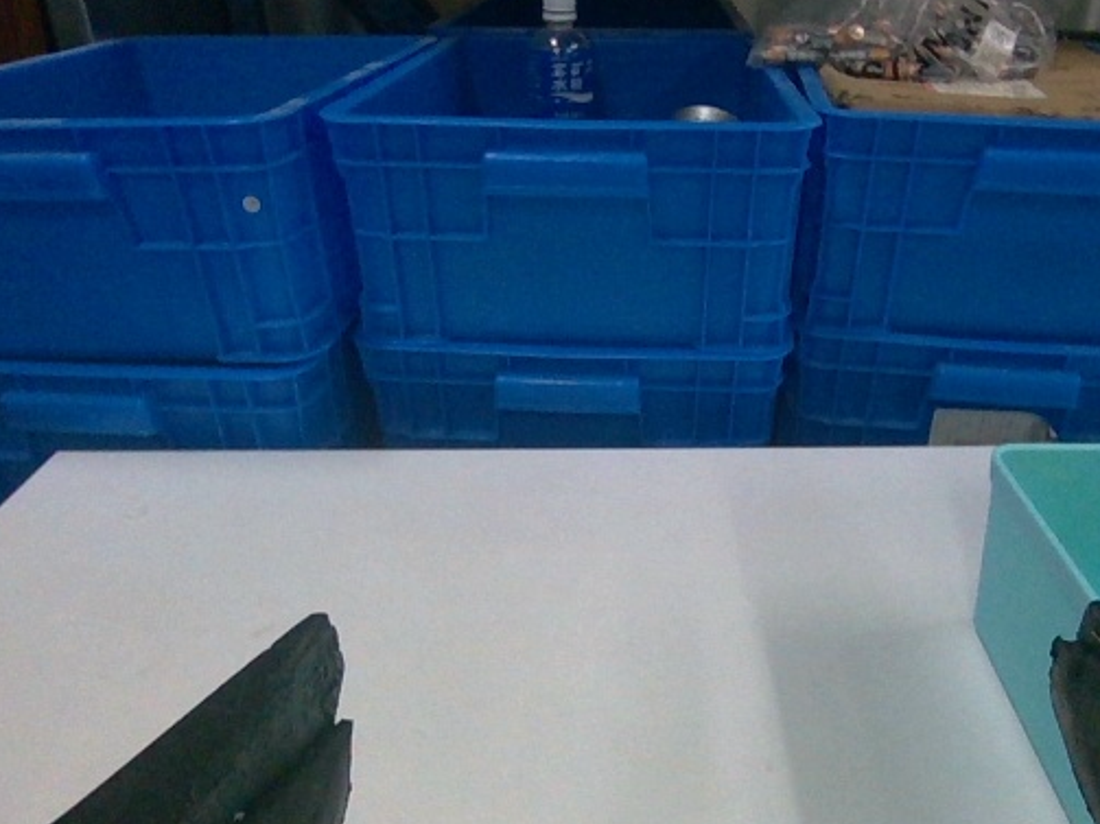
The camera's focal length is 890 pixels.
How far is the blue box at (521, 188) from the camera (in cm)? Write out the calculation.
True span ≈ 29.1 cm
Edges: (348, 187), (798, 192)
Span in pixels = √((798 − 348)² + (192 − 187)²) = 450 px
Depth = focal length × true span / span in pixels = 890 × 29.1 / 450 = 57.6 cm
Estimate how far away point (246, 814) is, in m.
0.083
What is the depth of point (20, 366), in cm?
59.4
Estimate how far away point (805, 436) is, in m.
0.707
